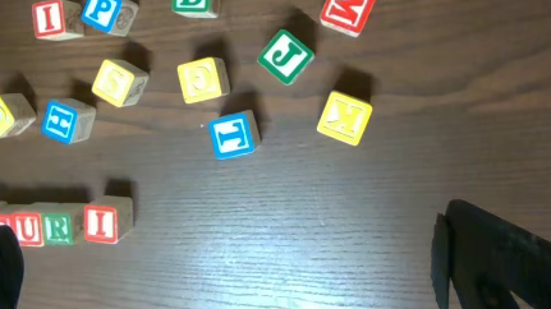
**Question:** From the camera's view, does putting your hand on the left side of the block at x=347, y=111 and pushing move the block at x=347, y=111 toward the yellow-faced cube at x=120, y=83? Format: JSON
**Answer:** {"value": "no"}

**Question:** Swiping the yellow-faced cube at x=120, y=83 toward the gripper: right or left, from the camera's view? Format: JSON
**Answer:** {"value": "right"}

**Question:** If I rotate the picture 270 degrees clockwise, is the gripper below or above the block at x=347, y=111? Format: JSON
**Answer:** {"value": "below"}

